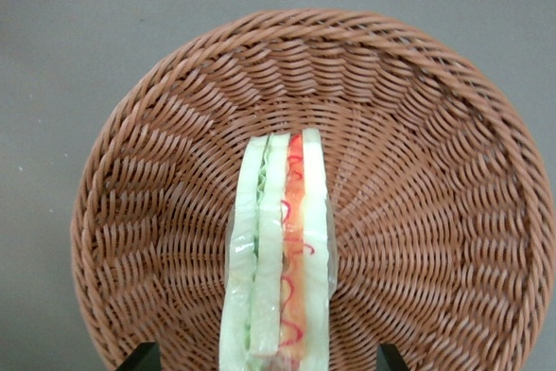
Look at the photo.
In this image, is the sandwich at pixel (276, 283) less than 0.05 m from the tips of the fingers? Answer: yes
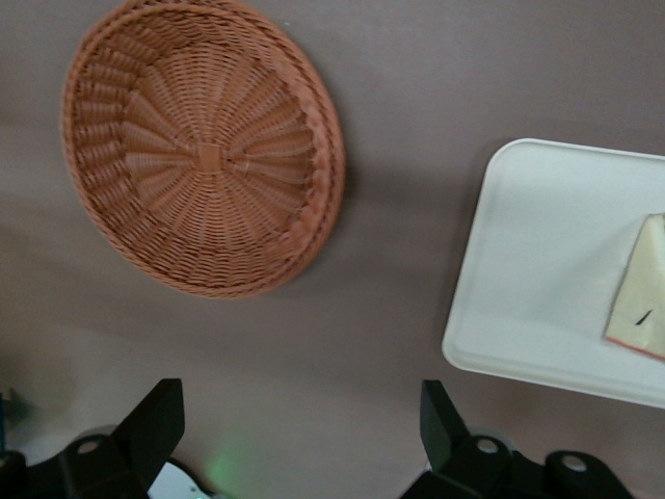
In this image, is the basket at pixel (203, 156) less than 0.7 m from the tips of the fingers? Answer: yes
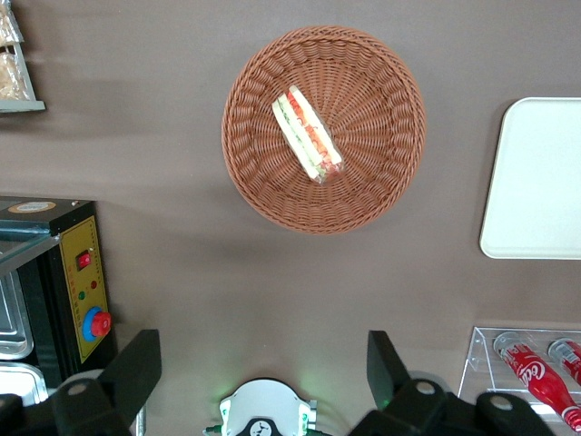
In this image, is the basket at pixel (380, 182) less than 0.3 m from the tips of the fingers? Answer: no
